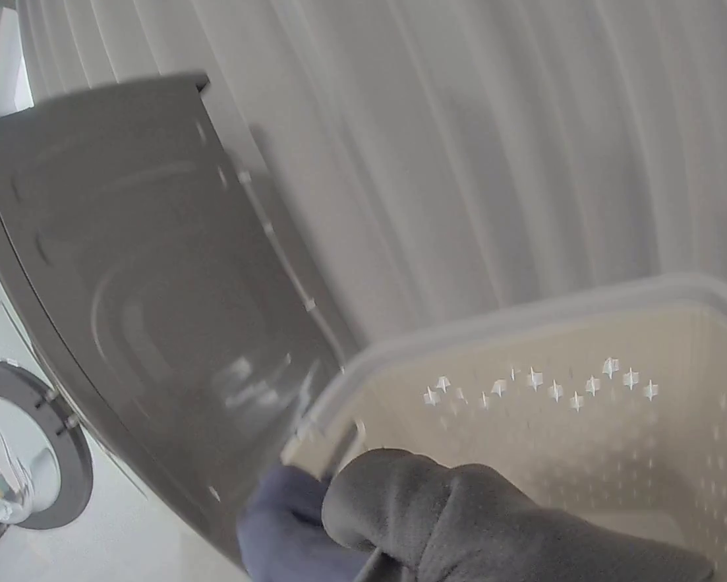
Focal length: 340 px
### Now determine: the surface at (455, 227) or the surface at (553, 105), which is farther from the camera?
surface at (455, 227)

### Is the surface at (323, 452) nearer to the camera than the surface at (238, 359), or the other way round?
surface at (323, 452)

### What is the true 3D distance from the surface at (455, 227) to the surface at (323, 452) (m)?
0.49

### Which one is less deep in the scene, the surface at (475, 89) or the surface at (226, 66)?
surface at (475, 89)

